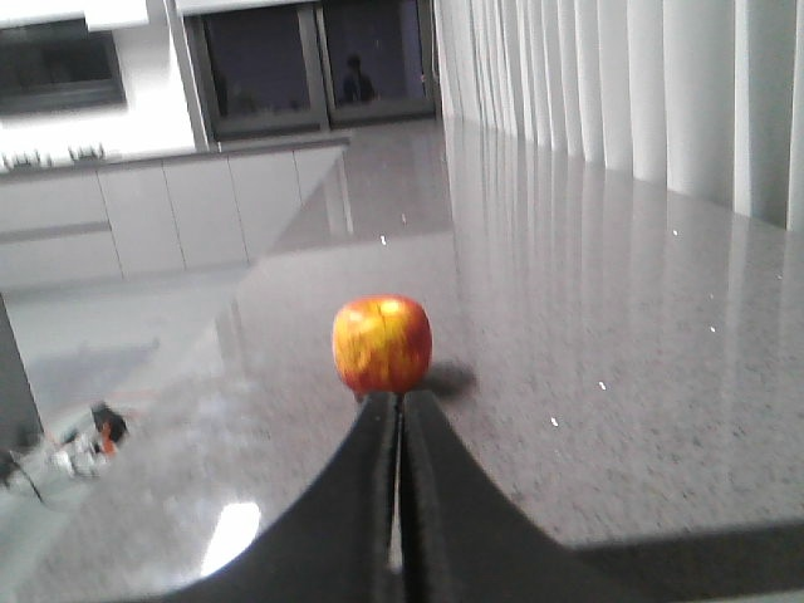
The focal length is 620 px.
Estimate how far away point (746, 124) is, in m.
0.821
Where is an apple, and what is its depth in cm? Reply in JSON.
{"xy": [381, 332], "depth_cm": 41.7}
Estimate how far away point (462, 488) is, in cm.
8.5
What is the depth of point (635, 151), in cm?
116.8
